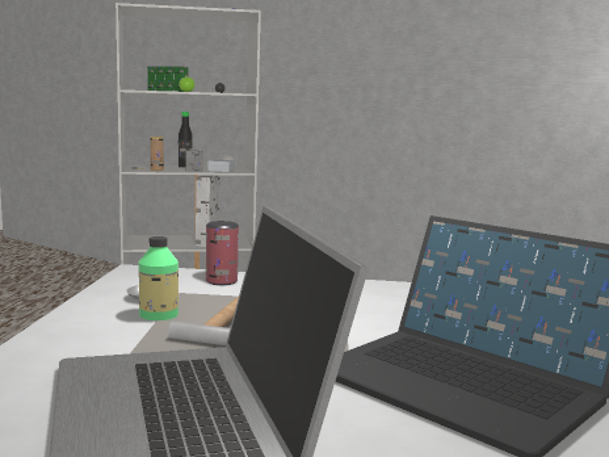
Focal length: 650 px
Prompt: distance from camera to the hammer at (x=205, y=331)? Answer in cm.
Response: 97.1cm

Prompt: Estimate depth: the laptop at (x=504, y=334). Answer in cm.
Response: 93.7cm

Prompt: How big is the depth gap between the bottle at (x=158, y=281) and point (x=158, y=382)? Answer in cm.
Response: 25.5cm

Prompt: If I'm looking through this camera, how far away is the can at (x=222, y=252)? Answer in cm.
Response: 128.6cm

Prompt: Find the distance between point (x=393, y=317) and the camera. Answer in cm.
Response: 115.5cm

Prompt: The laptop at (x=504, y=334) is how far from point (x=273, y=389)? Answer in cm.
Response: 38.4cm

